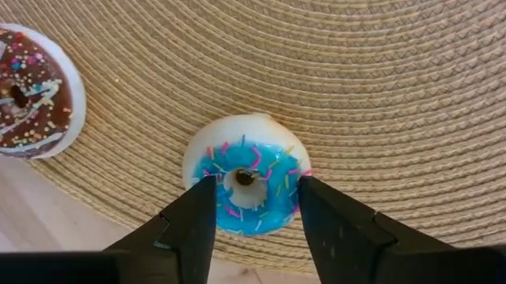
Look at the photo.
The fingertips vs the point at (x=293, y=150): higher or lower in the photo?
The fingertips are lower in the photo.

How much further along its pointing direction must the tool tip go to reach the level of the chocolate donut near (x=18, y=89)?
Approx. 10 millimetres.

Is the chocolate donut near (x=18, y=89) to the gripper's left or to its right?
Left, that's it.

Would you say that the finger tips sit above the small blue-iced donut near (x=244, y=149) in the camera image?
No.

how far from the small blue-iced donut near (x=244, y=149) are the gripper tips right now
Distance is 21 millimetres.

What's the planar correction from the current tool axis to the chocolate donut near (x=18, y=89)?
Move 91 millimetres to the left and 37 millimetres up.

